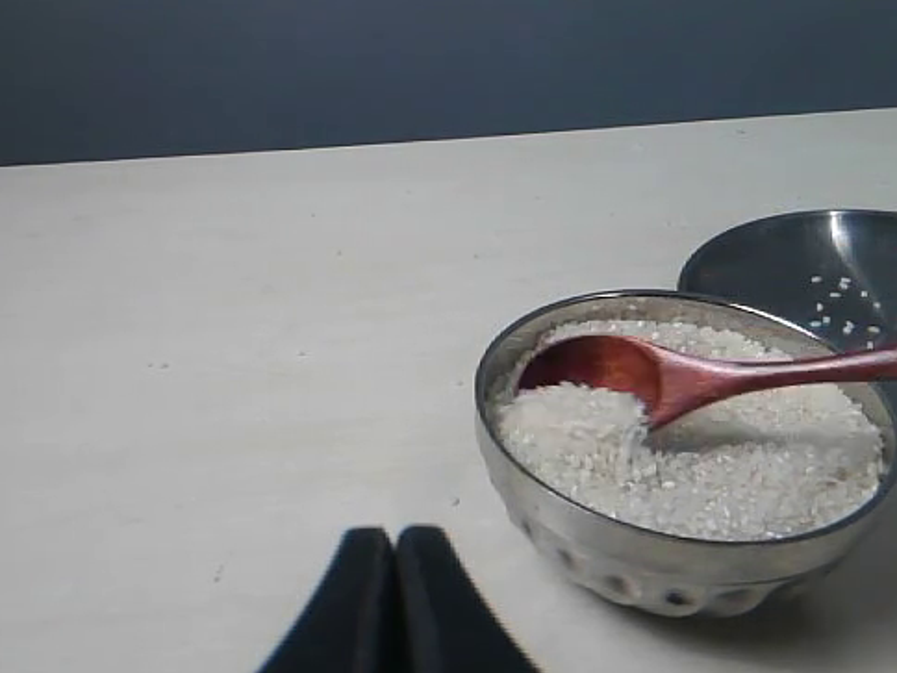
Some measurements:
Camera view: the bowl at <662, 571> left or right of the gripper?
Going by the photo, right.
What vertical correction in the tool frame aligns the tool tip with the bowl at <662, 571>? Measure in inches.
It's 3.7 inches down.
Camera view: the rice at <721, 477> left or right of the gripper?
Going by the photo, right.
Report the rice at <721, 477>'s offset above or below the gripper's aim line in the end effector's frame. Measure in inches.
Shift 3.6 inches down.
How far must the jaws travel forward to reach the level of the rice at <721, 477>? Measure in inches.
Still 8.0 inches.
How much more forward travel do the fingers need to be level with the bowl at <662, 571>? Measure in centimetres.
Roughly 14.5 centimetres ahead of the tips.
